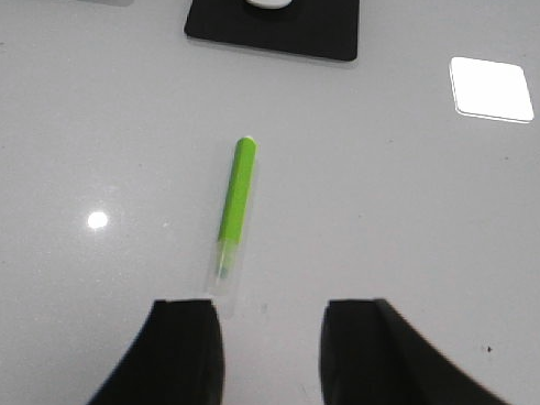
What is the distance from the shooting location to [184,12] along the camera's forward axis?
1.705 ft

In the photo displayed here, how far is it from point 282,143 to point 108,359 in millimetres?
212

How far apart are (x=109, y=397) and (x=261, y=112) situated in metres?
0.392

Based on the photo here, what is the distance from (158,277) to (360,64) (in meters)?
0.278

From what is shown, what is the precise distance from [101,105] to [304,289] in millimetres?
226

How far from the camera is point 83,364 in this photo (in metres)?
0.328

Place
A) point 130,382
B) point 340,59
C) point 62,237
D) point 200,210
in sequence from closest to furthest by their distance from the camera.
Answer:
1. point 130,382
2. point 62,237
3. point 200,210
4. point 340,59

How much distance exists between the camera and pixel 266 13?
0.528m

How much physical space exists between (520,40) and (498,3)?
5.8 cm

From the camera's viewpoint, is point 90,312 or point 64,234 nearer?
point 90,312

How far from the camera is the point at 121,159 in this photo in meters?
0.416

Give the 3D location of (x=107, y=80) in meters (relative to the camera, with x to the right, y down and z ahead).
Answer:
(-0.139, -0.104, 0.459)

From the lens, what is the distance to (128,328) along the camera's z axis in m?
0.343

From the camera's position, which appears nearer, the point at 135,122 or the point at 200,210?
the point at 200,210

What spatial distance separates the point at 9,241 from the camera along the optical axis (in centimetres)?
36.7

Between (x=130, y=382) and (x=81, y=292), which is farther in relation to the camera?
(x=81, y=292)

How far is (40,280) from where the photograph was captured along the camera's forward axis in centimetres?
35.4

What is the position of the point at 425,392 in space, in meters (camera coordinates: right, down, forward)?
(0.022, 0.027, 0.079)

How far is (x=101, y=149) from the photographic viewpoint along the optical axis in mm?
419

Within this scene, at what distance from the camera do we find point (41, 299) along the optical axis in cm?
34.7

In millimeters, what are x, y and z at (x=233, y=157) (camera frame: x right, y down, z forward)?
(-29, -35, 428)

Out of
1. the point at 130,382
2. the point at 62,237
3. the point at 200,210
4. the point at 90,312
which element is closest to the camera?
the point at 130,382

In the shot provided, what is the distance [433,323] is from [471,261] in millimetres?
60
